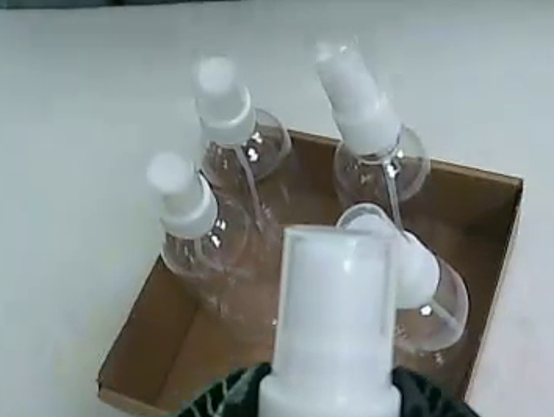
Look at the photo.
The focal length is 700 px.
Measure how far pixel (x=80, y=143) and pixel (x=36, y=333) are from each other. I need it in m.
0.138
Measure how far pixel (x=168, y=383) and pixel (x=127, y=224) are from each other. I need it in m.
0.127
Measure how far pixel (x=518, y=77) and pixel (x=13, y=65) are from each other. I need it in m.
0.370
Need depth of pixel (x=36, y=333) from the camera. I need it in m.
0.447
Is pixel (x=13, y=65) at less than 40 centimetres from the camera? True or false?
False
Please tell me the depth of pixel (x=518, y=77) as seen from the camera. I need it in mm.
422
